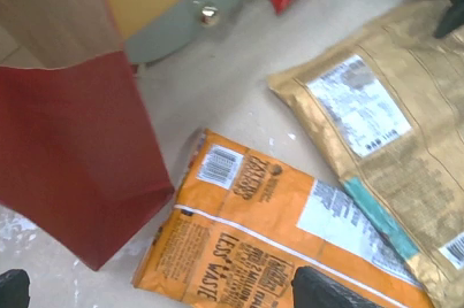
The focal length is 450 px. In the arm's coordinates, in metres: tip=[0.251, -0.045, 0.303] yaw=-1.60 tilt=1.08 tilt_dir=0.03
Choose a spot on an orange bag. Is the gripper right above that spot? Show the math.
Orange bag: pixel (271, 258)
Spot straight below the gripper: (201, 304)
Offset right in the picture ≈ 0.064 m
Offset up in the picture ≈ 0.041 m
Picture right, in the arm's axes = (cos(yaw), sin(yaw)) = (cos(-1.60), sin(-1.60)) = (-0.029, -1.000)
Picture up, in the arm's axes = (-sin(yaw), cos(yaw)) = (1.000, -0.029)
Move = offset right × picture right + offset up × picture up = 0.064 × (-0.029, -1.000) + 0.041 × (1.000, -0.029) = (0.039, -0.065) m
Target = tip + move = (0.251, -0.045) + (0.039, -0.065) = (0.290, -0.110) m
Length of the move = √(0.039² + (-0.065)²) = 0.076 m
Lined up (within 0.02 m)? 0.076 ≥ 0.02, so no
